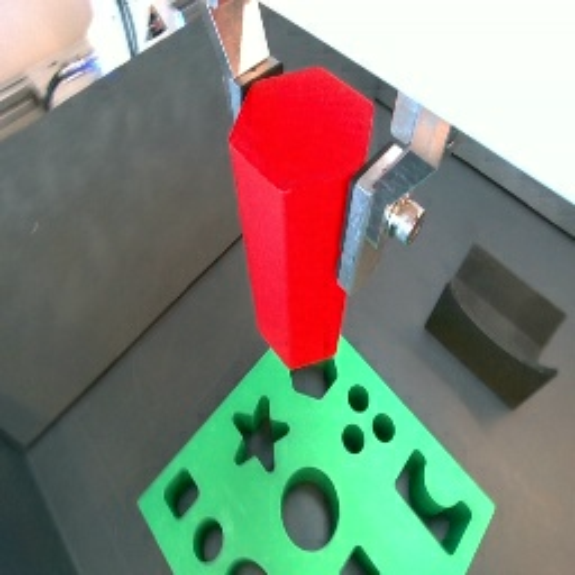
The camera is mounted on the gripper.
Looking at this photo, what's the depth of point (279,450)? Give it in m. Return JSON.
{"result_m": 0.333}

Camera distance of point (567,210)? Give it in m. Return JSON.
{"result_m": 0.509}

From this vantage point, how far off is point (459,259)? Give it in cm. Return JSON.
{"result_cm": 48.5}

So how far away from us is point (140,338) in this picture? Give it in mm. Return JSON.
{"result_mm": 436}

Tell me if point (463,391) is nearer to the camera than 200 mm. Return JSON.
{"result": false}

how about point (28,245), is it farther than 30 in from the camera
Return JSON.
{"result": false}

